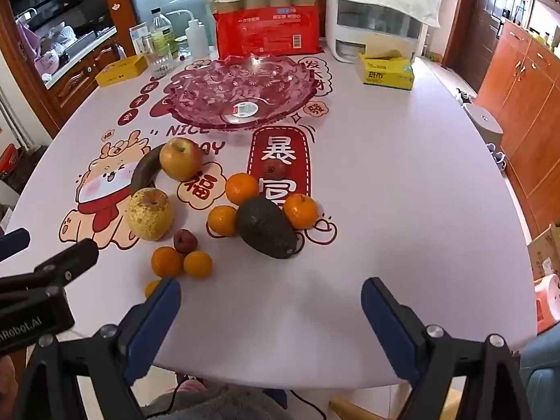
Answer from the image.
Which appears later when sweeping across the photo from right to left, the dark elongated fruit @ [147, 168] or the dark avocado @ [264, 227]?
the dark elongated fruit

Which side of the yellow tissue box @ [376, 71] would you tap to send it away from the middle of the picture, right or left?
left

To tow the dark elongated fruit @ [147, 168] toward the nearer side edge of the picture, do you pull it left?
yes

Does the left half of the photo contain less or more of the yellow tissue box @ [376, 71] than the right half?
less

